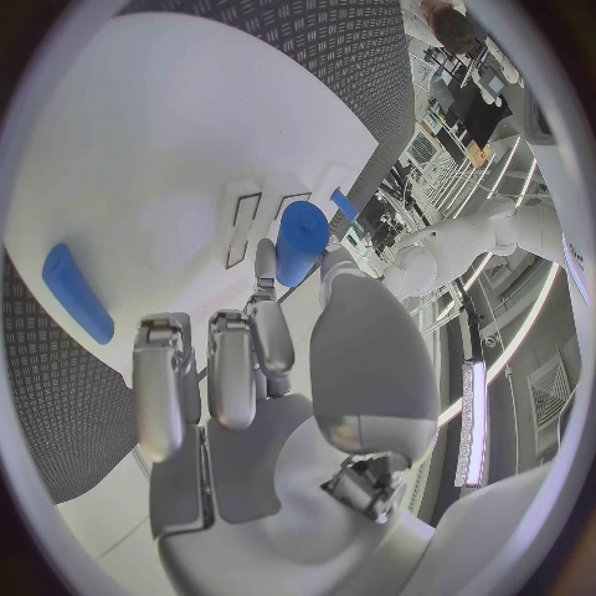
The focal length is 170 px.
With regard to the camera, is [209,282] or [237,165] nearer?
[237,165]

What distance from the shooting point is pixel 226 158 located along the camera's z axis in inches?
2.94

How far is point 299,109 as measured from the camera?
0.083 meters

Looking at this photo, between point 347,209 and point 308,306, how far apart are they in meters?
1.016

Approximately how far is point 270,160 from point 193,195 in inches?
2.15

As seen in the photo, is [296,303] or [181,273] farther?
[296,303]

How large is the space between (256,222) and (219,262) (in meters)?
0.043

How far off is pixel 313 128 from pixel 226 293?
0.155 meters

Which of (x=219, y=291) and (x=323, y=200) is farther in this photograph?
(x=323, y=200)

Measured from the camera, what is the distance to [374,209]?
1.554m

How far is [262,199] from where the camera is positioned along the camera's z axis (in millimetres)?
105

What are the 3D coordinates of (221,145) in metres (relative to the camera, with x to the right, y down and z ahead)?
(-0.036, -0.062, 0.067)

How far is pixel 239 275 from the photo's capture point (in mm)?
176

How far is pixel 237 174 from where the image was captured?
0.288 ft

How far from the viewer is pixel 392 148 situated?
1.026ft

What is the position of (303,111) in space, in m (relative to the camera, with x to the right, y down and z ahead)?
(0.008, -0.100, 0.086)

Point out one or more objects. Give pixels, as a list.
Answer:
- board (149,163)
- blue cylinder (301,240)

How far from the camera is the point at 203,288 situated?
5.38 inches
